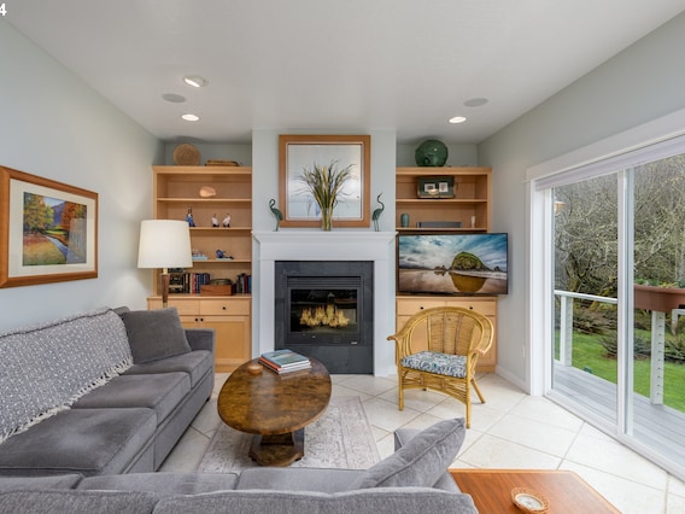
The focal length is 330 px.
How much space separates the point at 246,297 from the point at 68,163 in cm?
188

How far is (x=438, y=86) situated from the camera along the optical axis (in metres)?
2.64

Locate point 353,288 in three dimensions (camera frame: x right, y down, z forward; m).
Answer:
(0.12, 0.34, 3.60)

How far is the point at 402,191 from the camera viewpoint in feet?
13.6

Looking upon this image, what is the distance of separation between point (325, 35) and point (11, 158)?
6.65 ft

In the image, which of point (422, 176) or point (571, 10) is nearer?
point (571, 10)

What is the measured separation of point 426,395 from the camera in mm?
3047

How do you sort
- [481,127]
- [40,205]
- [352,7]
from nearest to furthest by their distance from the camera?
[352,7], [40,205], [481,127]

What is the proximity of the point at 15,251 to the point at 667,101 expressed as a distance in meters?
3.91

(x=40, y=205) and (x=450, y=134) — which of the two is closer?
(x=40, y=205)

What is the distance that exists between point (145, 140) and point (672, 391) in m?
4.94

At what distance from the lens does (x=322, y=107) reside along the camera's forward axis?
119 inches

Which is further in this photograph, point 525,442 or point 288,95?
point 288,95

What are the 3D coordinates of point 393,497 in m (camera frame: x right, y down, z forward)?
(0.10, 0.49, 0.69)

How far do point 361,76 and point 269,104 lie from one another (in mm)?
919

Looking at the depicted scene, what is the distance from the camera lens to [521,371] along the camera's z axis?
3.24m

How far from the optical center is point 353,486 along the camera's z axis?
872mm

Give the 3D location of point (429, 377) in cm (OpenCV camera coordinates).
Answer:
(72, 99, 277)

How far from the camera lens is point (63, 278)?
2355 mm

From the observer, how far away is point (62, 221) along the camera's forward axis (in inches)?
92.7

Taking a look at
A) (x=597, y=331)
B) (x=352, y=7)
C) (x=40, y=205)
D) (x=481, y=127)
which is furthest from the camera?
(x=481, y=127)

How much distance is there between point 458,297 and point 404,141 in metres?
1.91

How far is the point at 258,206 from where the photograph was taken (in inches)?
141
